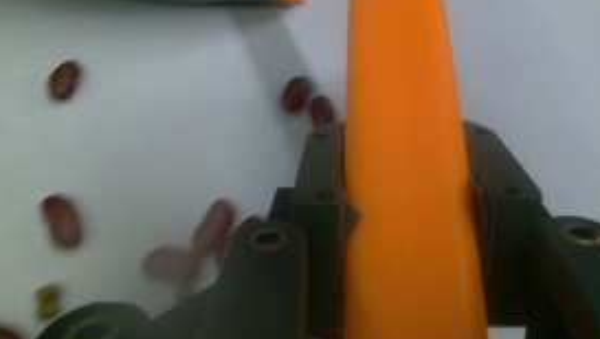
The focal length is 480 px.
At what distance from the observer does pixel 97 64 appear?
0.164 meters

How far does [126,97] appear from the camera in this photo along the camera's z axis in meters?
0.159

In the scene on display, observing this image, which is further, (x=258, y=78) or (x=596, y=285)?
(x=258, y=78)

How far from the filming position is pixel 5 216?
137 millimetres

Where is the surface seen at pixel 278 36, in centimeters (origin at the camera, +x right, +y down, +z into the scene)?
(-0.8, -5.1, 18.0)

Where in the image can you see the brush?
(407, 144)

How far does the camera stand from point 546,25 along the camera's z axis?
7.99 inches

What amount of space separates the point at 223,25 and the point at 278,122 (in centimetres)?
4.7

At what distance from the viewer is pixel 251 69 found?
0.562ft

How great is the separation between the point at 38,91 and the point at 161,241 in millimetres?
64

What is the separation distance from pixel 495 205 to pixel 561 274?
0.015 metres

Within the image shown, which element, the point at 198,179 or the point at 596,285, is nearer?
the point at 596,285

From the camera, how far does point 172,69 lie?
0.547 feet

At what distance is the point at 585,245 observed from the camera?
0.207ft

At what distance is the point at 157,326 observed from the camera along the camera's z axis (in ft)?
0.218

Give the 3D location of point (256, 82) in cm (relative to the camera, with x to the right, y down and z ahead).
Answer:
(-1.5, -3.1, 16.8)

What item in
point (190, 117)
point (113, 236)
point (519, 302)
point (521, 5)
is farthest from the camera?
point (521, 5)

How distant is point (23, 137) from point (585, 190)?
18.4 centimetres
